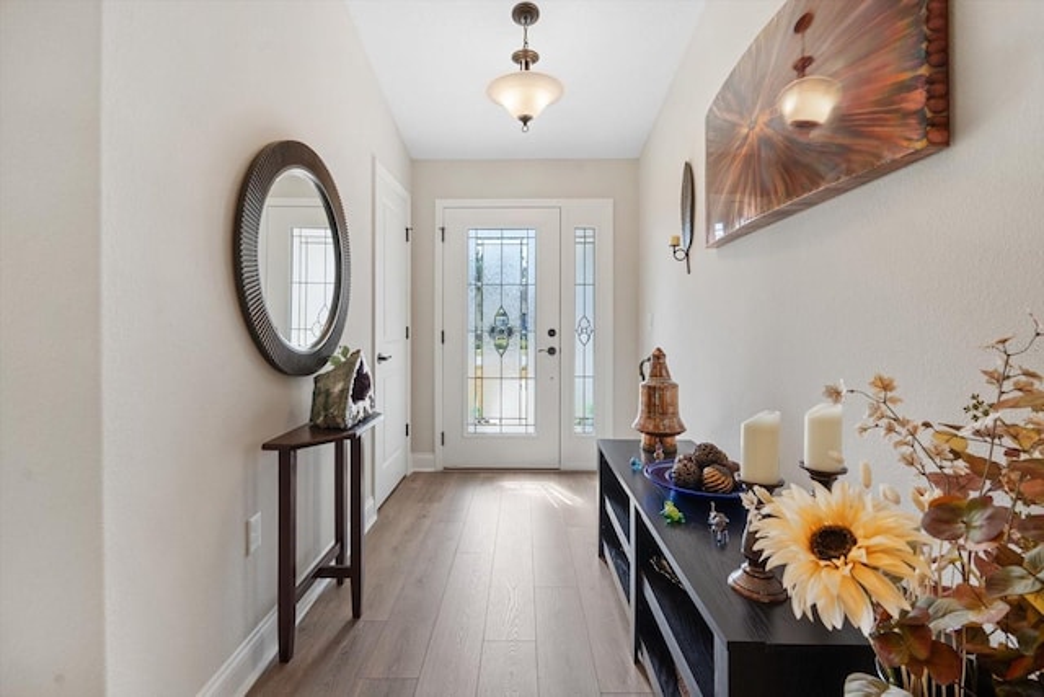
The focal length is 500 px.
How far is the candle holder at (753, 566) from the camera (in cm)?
97.5
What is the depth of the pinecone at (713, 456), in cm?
153.2
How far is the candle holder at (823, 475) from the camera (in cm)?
99.4
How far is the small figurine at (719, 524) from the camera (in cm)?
123.1
